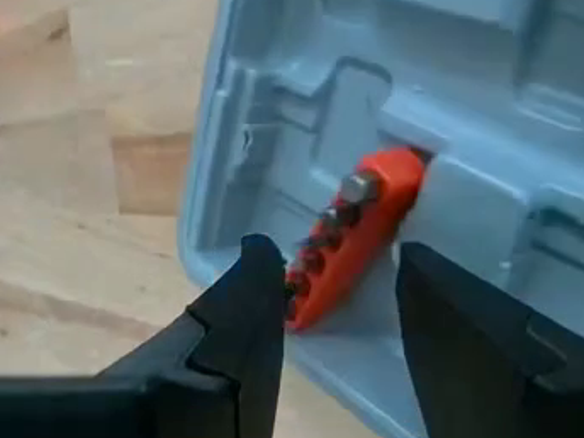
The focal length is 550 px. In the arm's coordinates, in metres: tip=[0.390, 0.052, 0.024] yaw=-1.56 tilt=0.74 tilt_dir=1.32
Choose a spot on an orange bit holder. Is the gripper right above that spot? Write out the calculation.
Orange bit holder: at (347, 231)
Spot straight below the gripper: (429, 230)
Error right in the picture ≈ -0.012 m
Error up in the picture ≈ 0.002 m
Picture right, in the arm's axes = (cos(yaw), sin(yaw)) = (cos(-1.56), sin(-1.56)) = (0.011, -1.000)
Picture up, in the arm's axes = (-sin(yaw), cos(yaw)) = (1.000, 0.011)
Move = error right × picture right + error up × picture up = -0.012 × (0.011, -1.000) + 0.002 × (1.000, 0.011) = (0.002, 0.012) m
Goal = tip + move = (0.390, 0.052) + (0.002, 0.012) = (0.392, 0.064) m
Length of the move = √(0.002² + 0.012²) = 0.012 m
Lined up (within 0.02 m)? 0.012 < 0.02, so yes
